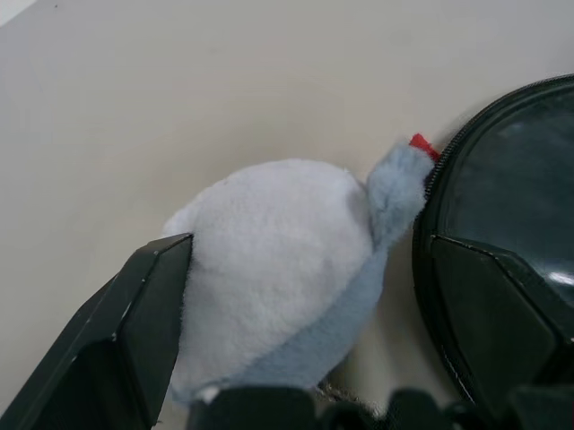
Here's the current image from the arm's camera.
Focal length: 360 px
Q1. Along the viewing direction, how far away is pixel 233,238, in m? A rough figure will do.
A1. 0.09 m

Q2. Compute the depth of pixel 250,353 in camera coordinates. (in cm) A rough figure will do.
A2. 8 cm

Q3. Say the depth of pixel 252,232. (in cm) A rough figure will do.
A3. 9 cm

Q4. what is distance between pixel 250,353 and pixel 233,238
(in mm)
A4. 29 mm

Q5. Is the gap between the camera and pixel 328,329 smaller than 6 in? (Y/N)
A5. Y

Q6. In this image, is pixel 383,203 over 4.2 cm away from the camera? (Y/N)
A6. Y

